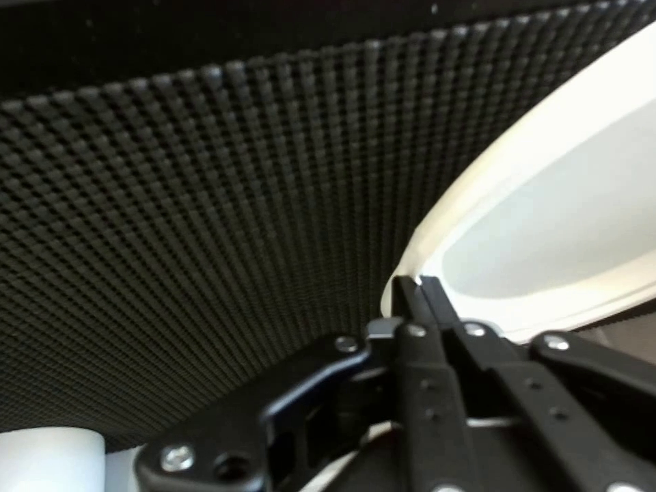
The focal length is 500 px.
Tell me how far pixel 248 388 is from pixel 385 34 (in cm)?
8.4

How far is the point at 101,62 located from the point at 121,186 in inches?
1.63

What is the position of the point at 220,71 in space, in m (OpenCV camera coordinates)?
(-0.024, -0.039, 0.112)

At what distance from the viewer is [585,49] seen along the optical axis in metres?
0.134

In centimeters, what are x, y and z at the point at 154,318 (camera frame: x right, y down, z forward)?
(-7.2, 3.0, 20.8)

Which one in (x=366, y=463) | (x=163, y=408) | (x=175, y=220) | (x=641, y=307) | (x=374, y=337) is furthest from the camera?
(x=641, y=307)

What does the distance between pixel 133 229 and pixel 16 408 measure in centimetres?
16.6

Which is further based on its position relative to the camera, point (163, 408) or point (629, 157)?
point (163, 408)

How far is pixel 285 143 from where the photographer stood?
0.452 ft

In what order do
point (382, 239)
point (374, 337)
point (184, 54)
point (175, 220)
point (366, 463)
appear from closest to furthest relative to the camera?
1. point (366, 463)
2. point (184, 54)
3. point (374, 337)
4. point (175, 220)
5. point (382, 239)

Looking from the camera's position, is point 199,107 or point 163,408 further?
point 163,408

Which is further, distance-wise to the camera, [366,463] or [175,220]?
[175,220]

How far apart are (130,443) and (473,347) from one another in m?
0.312

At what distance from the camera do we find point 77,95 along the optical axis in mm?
110

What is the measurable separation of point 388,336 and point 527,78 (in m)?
0.080

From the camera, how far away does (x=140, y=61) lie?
0.349ft

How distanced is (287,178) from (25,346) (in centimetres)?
13.6

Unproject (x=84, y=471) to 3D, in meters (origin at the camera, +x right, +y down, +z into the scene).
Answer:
(-0.150, 0.139, 0.307)

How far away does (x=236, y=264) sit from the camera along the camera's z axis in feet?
0.608

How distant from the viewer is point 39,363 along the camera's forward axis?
21.9cm

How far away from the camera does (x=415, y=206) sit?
18.0cm

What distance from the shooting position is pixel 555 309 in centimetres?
25.1

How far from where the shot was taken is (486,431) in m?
0.093
